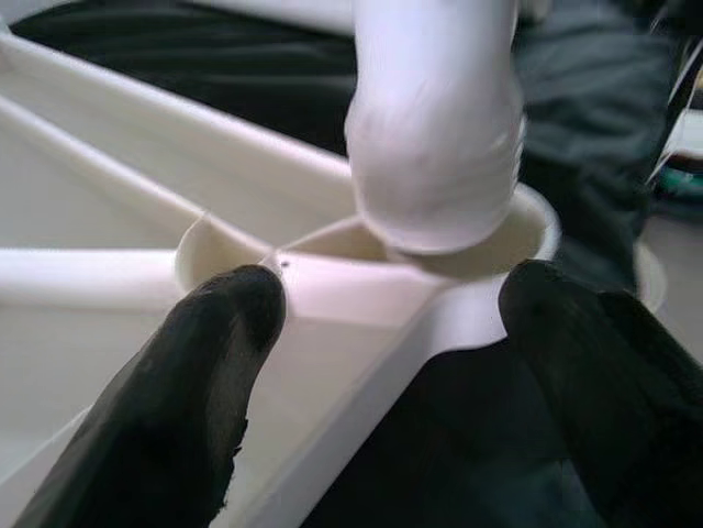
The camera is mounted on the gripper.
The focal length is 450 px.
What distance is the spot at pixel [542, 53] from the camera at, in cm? 30.4 cm
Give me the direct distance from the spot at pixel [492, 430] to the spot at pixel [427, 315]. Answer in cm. 3.7 cm
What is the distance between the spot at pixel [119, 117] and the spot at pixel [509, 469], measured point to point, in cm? 27.5 cm
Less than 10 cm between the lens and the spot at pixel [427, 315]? No
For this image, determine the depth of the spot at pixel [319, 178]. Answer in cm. 18.5 cm
